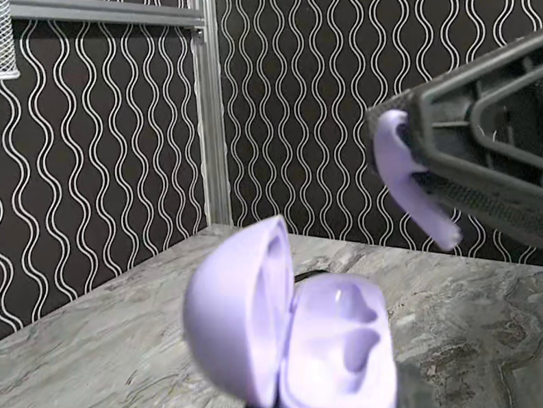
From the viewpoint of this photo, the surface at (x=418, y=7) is 69.4 centimeters away.
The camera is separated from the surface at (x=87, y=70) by 77.8 centimeters.
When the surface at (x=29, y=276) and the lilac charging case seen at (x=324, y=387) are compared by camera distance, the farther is the surface at (x=29, y=276).
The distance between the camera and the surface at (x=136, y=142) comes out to 87.4 centimeters.
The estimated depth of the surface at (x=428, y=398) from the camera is 8.0 centimeters.
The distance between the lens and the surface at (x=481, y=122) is 9.4 centimeters.
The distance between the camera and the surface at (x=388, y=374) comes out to 8.0 centimeters.
